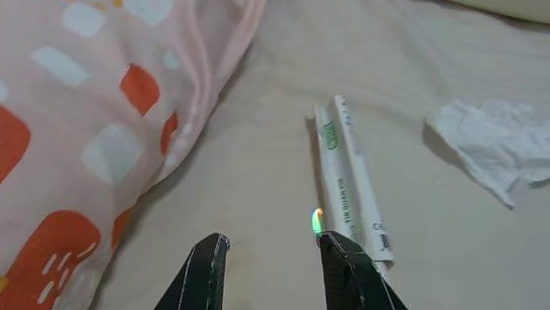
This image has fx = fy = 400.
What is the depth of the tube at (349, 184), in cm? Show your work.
Real size ≈ 3.1 cm
Edge pixels: (322, 193), (370, 178)
Size in pixels = √((370 − 322)² + (193 − 178)²) = 50 px
Distance = focal length × real size / size in pixels = 400 × 3.1 / 50 = 24.8 cm
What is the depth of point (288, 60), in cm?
34.7
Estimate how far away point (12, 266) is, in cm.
13.1
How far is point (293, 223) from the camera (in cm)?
24.7
